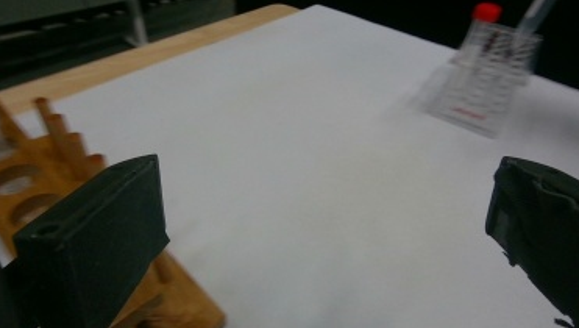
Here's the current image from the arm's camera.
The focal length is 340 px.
The distance between the lens and the spot at 222,99 is 39.9 cm.
From where the picture was taken, the spot at 472,256 is about 26.2 cm away.
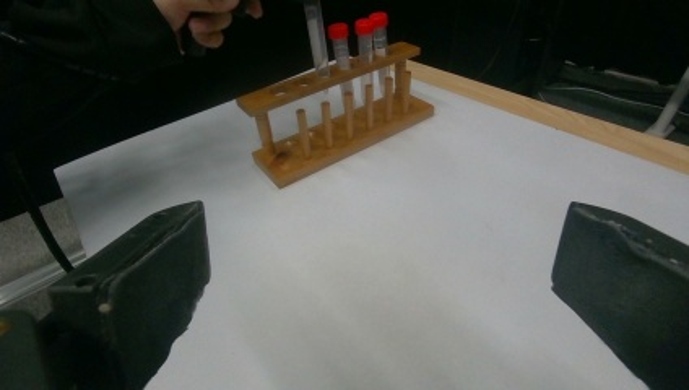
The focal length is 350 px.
The distance between the lens and the spot at 442,75 is 62.7 cm.
From where the picture was taken, the spot at 332,288 is about 28.8 cm away.
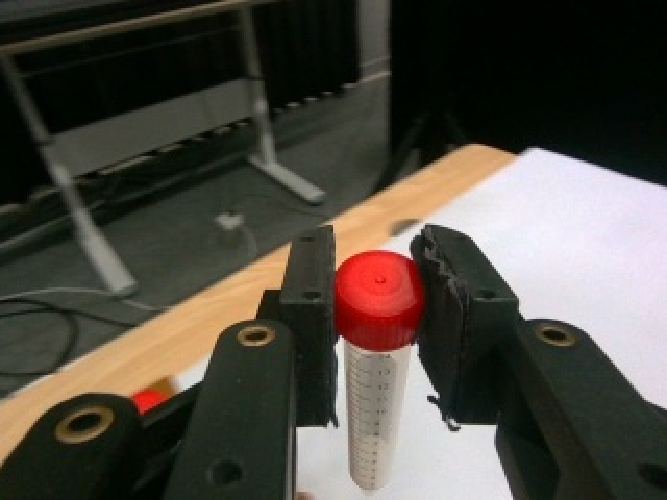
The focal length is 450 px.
The distance between the lens and the spot at 36,167 is 181.0 cm.
From where the picture was taken, the spot at 163,84 is about 178.8 cm away.
